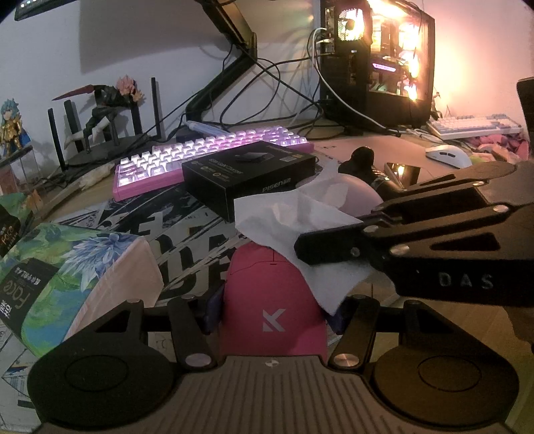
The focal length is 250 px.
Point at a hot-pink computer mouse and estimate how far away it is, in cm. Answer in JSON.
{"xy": [271, 312], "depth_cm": 11.7}
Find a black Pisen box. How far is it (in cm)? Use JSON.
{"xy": [258, 168], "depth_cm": 26.2}
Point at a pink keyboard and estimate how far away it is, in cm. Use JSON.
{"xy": [145, 172], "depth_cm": 30.5}
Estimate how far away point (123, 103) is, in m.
0.457
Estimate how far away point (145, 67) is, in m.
0.452
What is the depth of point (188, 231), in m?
0.231
